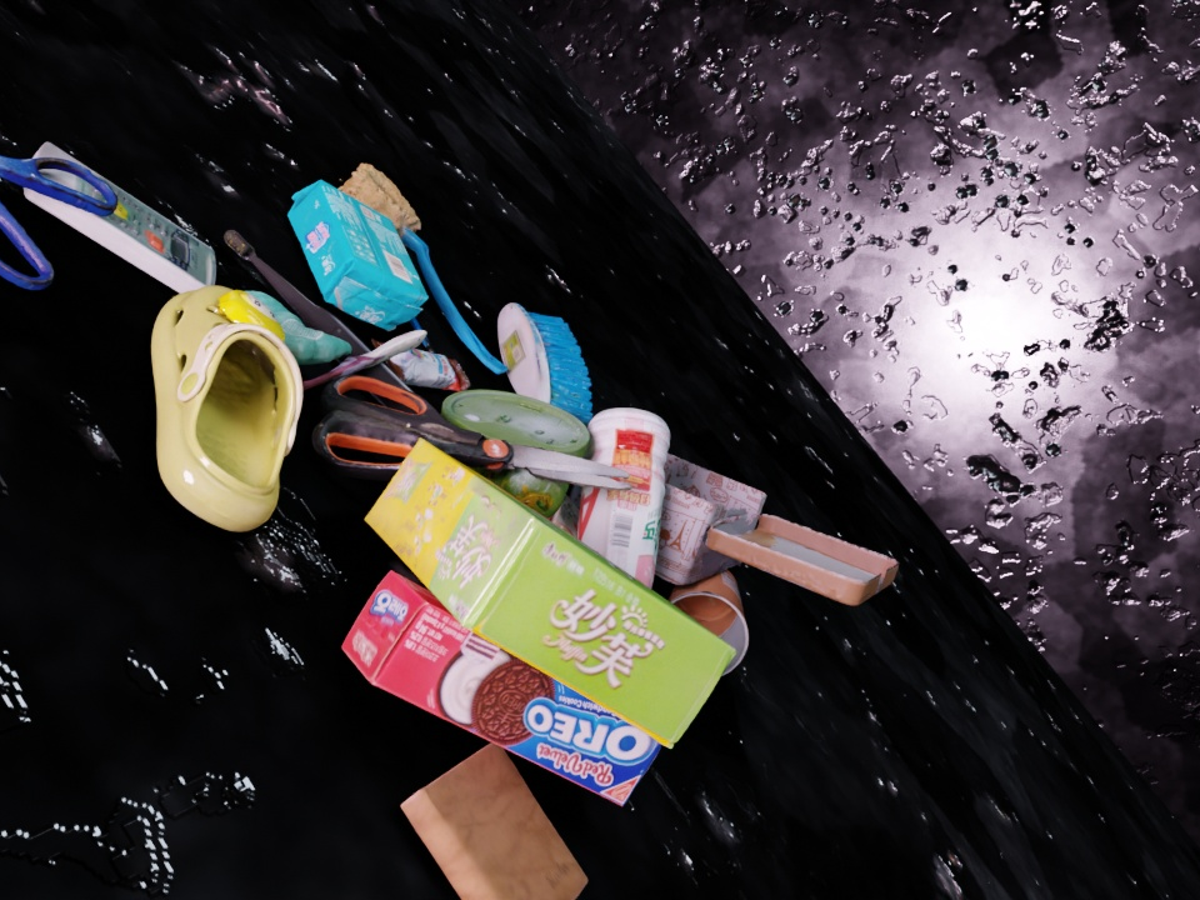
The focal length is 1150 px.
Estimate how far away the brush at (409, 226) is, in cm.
111.9
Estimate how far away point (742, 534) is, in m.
0.96
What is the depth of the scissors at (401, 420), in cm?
81.3
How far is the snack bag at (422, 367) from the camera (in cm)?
96.3
